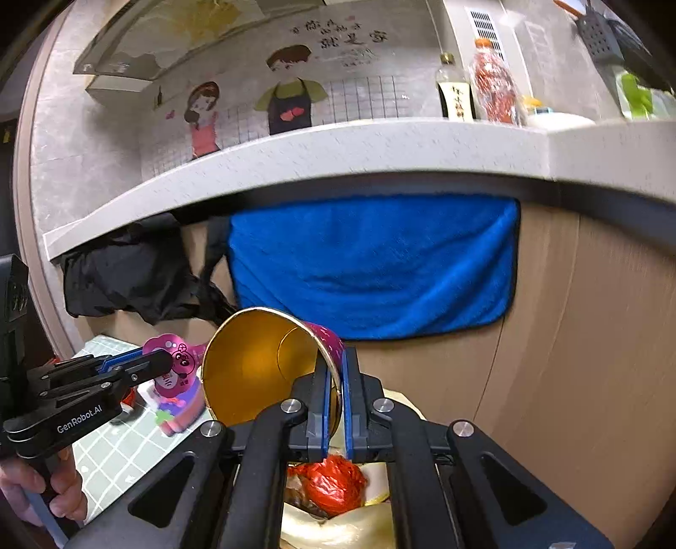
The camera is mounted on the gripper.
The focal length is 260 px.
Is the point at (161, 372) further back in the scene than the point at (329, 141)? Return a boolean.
false
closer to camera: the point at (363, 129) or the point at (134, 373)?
the point at (134, 373)
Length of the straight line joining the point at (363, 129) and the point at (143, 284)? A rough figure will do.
0.41 meters
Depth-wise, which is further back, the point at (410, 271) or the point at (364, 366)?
the point at (364, 366)
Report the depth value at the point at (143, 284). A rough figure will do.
0.35 meters
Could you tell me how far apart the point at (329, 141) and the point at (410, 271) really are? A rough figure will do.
0.16 meters
